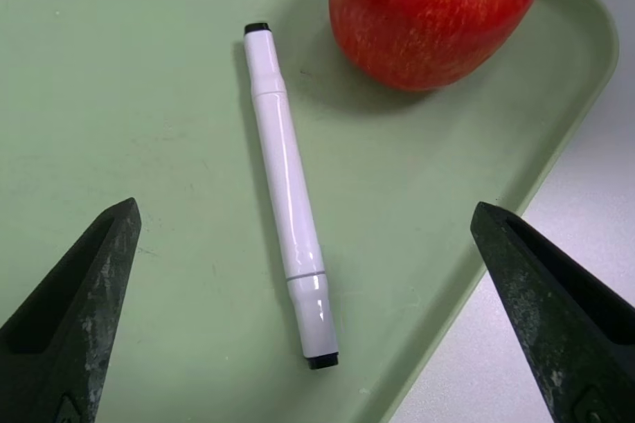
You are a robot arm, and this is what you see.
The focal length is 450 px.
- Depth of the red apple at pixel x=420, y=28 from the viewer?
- 0.150 metres.
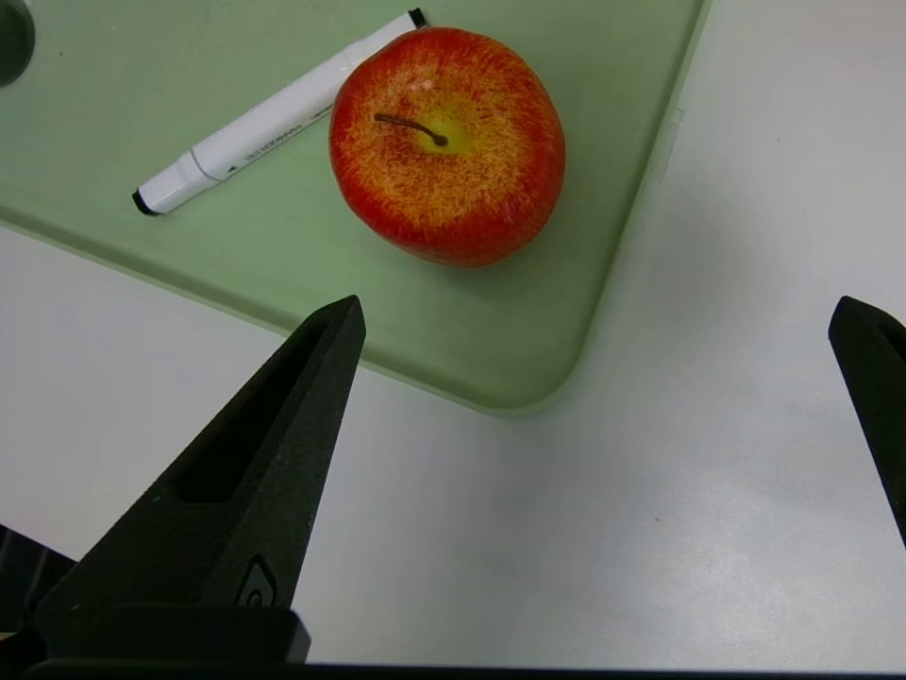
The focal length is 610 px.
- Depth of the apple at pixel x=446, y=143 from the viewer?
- 0.195 metres.
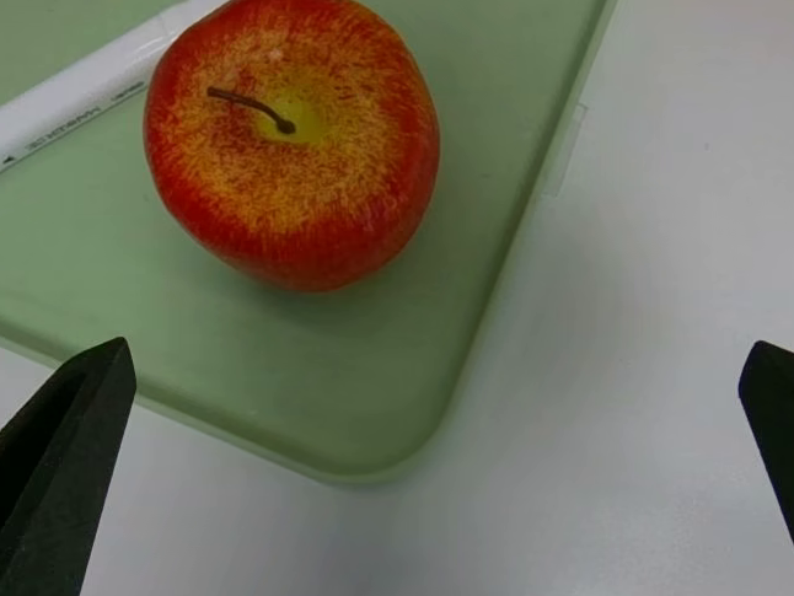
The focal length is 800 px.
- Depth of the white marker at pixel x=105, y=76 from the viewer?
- 0.263 metres.
